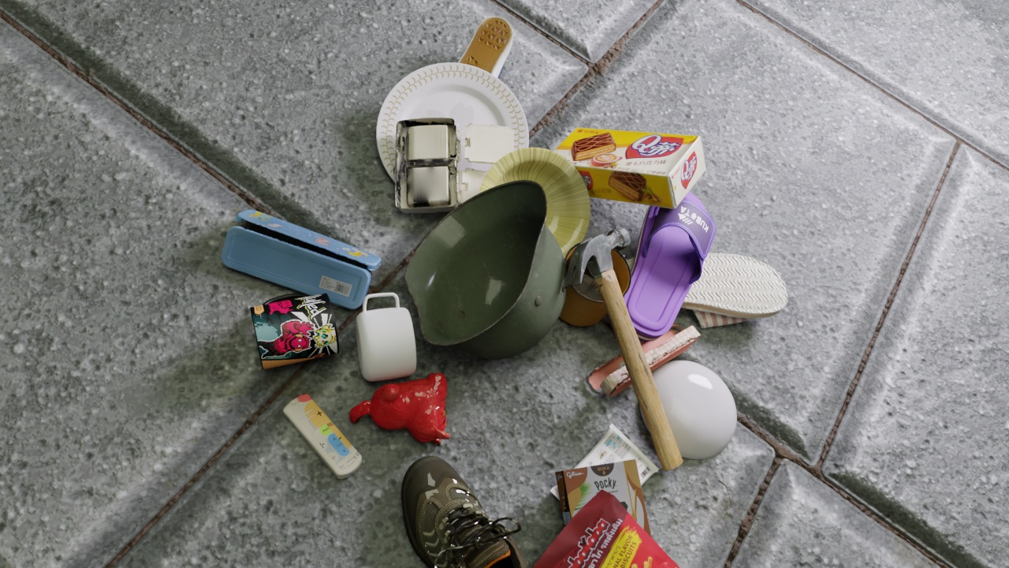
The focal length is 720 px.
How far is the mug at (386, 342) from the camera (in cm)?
95.3
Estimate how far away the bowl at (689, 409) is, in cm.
103.8
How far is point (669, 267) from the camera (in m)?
1.029
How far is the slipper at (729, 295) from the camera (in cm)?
113.4
